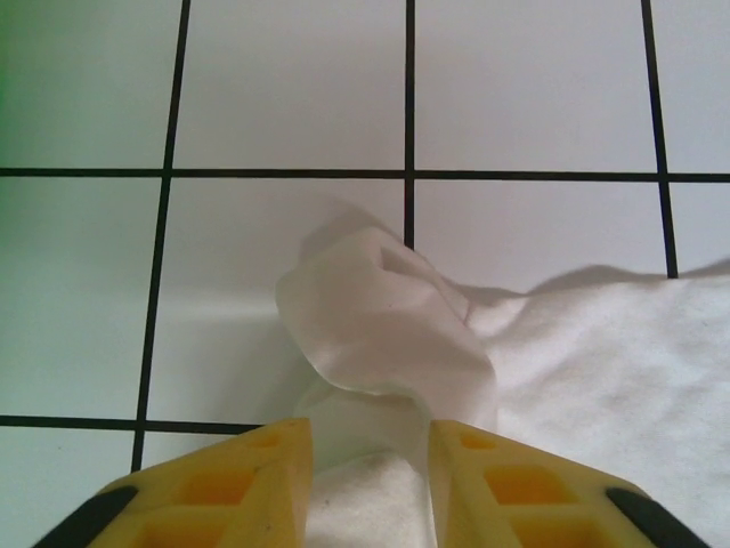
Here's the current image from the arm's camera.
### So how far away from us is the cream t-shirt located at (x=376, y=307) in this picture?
approx. 16.0 cm

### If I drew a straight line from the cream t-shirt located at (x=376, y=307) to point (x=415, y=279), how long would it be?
approx. 1.8 cm

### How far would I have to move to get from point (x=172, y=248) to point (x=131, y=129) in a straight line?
approx. 5.6 cm

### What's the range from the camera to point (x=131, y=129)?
approx. 19.0 cm

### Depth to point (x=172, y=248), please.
approx. 18.0 cm

